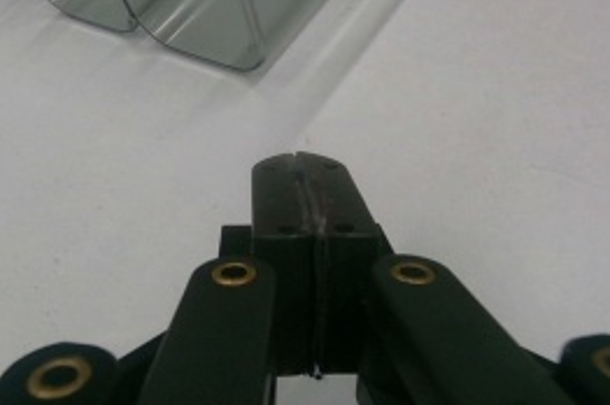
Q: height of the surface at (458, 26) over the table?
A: 0.0 cm.
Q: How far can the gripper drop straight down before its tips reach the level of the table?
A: 3.0 cm.
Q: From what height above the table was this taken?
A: 11.9 cm.
